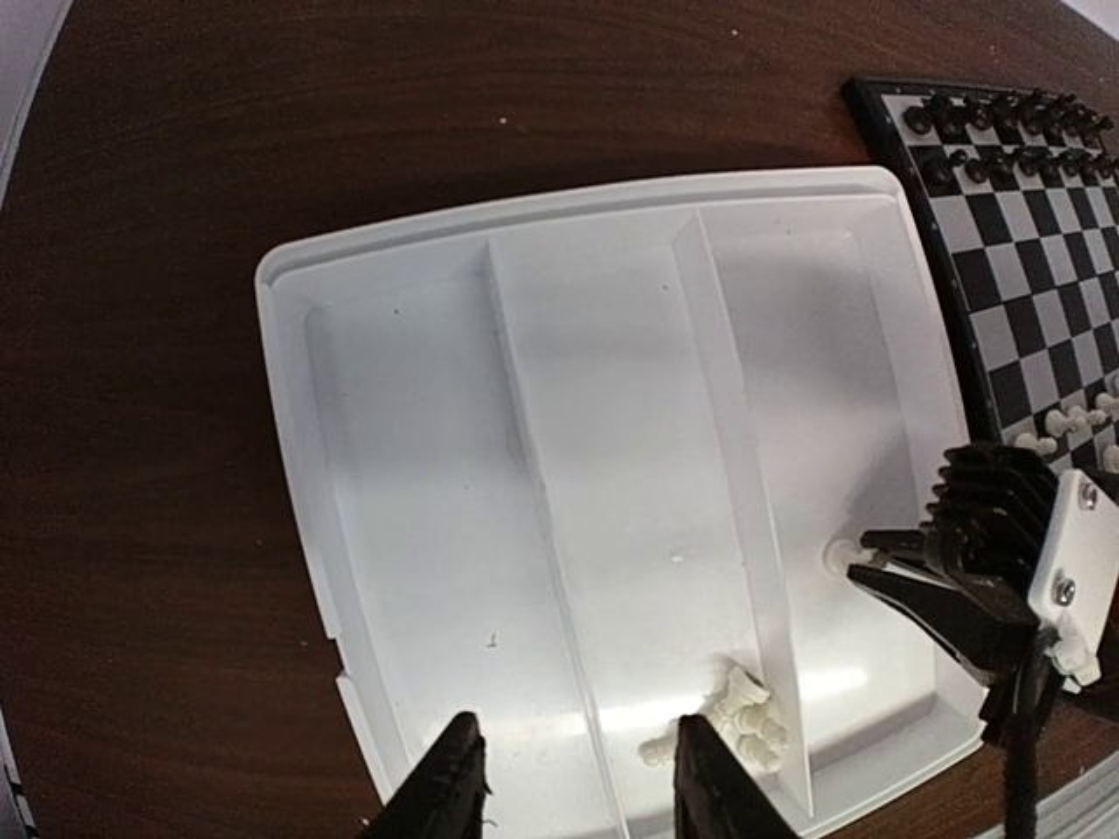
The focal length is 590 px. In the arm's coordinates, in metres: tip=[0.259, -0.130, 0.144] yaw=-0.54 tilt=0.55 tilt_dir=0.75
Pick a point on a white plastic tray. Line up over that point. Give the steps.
White plastic tray: at (584, 420)
Going straight down, the gripper lands at: (526, 605)
Gap right in the picture ≈ 0.023 m
Gap up in the picture ≈ 0.072 m
Picture right, in the arm's axes = (cos(yaw), sin(yaw)) = (cos(-0.54), sin(-0.54)) = (0.858, -0.514)
Picture up, in the arm's axes = (-sin(yaw), cos(yaw)) = (0.514, 0.858)
Move = gap right × picture right + gap up × picture up = 0.023 × (0.858, -0.514) + 0.072 × (0.514, 0.858) = (0.057, 0.050) m
Target = tip + move = (0.259, -0.130) + (0.057, 0.050) = (0.316, -0.080) m
Distance to move = √(0.057² + 0.050²) = 0.076 m
Lined up before the move (within 0.02 m)? 0.076 ≥ 0.02, so no
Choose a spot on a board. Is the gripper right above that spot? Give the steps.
Board: at (1020, 240)
Going straight down, the gripper lands at: (526, 605)
Gap right in the picture ≈ 0.282 m
Gap up in the picture ≈ 0.185 m
Picture right, in the arm's axes = (cos(yaw), sin(yaw)) = (cos(-0.54), sin(-0.54)) = (0.858, -0.514)
Picture up, in the arm's axes = (-sin(yaw), cos(yaw)) = (0.514, 0.858)
Move = gap right × picture right + gap up × picture up = 0.282 × (0.858, -0.514) + 0.185 × (0.514, 0.858) = (0.337, 0.014) m
Target = tip + move = (0.259, -0.130) + (0.337, 0.014) = (0.596, -0.116) m
Distance to move = √(0.337² + 0.014²) = 0.337 m
Lined up (within 0.02 m)? 0.337 ≥ 0.02, so no
